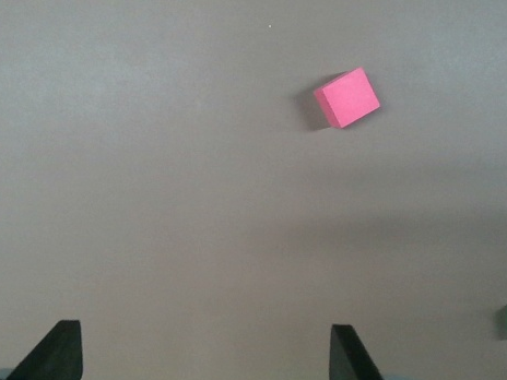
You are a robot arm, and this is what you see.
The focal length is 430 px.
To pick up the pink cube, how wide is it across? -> 0.069 meters
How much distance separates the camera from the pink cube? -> 0.559 meters
